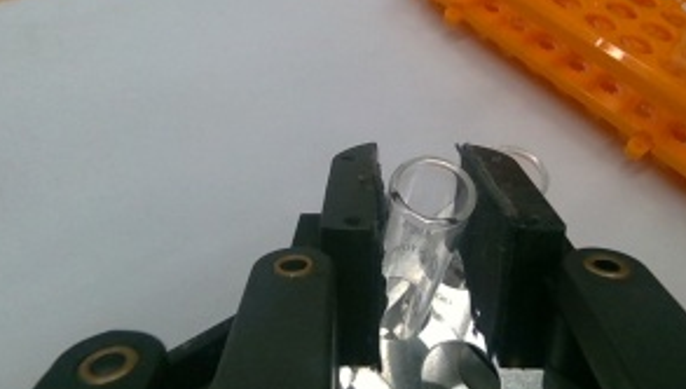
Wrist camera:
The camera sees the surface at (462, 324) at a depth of 11 cm.
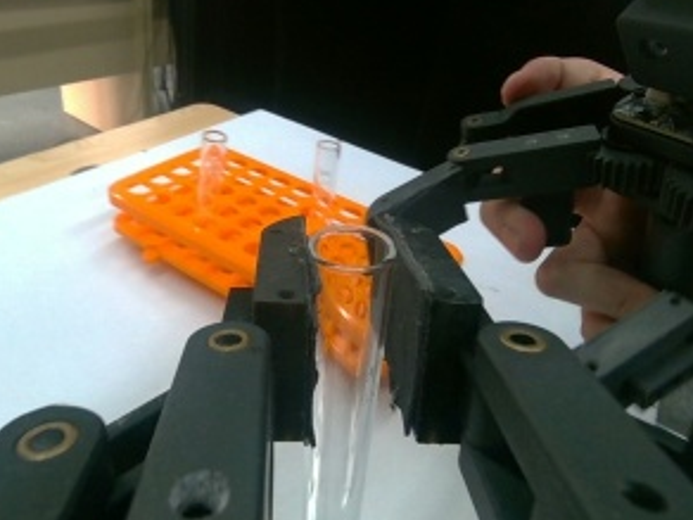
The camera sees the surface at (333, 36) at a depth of 126 cm.
